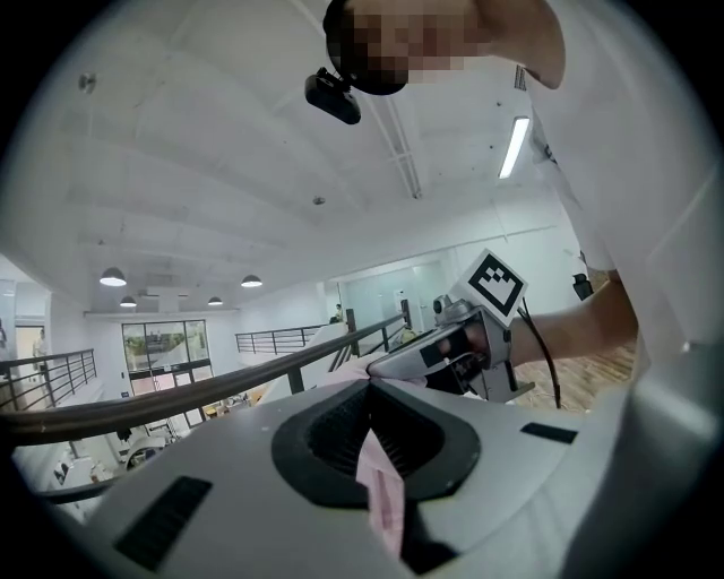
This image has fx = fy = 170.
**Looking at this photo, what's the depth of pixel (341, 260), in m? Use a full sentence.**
From where the picture was taken, pixel (341, 260) is about 3.11 m away.

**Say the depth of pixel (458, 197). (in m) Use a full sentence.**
Along the camera's viewing axis, pixel (458, 197) is 2.47 m out.

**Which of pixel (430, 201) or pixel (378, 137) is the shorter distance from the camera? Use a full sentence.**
Of pixel (430, 201) and pixel (378, 137), the camera is closer to pixel (378, 137).

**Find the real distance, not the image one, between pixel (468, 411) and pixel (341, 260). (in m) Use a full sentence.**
The segment joining pixel (468, 411) and pixel (341, 260) has a length of 3.14 m.

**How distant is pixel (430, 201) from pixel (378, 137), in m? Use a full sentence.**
The direct distance between pixel (378, 137) and pixel (430, 201) works out to 1.39 m.

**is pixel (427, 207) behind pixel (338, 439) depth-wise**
yes

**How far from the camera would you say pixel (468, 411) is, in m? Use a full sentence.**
In this image, the depth of pixel (468, 411) is roughly 0.06 m.

